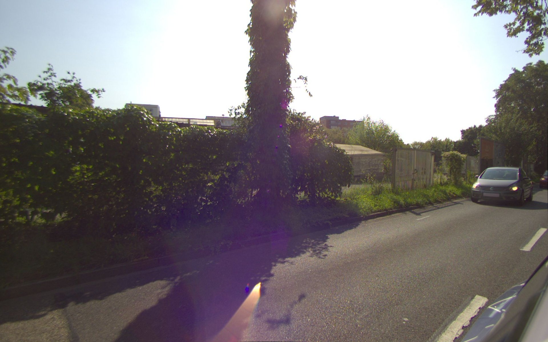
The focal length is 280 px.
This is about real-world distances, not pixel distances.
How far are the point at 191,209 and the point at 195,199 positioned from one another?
0.21m

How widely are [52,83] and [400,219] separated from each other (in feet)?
28.1

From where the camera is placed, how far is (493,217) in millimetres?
8539

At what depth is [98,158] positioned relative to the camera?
4.72m

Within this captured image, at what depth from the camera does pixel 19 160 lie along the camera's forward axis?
4066 mm

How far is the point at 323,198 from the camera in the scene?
8.80m

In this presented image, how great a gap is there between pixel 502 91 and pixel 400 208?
42.2 metres

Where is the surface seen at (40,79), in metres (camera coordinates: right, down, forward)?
(-3.47, -1.28, 4.29)

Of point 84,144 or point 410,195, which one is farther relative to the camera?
point 410,195

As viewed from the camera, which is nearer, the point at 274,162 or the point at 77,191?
the point at 77,191

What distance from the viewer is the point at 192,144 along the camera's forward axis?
623cm

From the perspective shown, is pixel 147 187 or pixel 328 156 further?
pixel 328 156

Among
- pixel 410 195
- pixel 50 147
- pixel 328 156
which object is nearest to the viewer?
pixel 50 147

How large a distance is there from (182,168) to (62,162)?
6.72 feet

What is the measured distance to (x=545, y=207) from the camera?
10.8 m

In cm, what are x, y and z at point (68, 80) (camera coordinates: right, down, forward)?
(-295, -123, 415)

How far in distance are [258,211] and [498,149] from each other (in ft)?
83.3

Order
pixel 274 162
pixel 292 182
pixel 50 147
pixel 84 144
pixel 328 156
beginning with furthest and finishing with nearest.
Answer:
pixel 328 156
pixel 292 182
pixel 274 162
pixel 84 144
pixel 50 147

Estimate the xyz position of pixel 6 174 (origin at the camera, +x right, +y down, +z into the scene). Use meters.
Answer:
(-3.73, 0.09, 3.99)

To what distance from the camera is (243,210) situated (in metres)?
6.78

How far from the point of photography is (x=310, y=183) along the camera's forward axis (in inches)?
328

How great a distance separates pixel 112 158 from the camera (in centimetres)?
487

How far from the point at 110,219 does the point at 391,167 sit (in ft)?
32.9
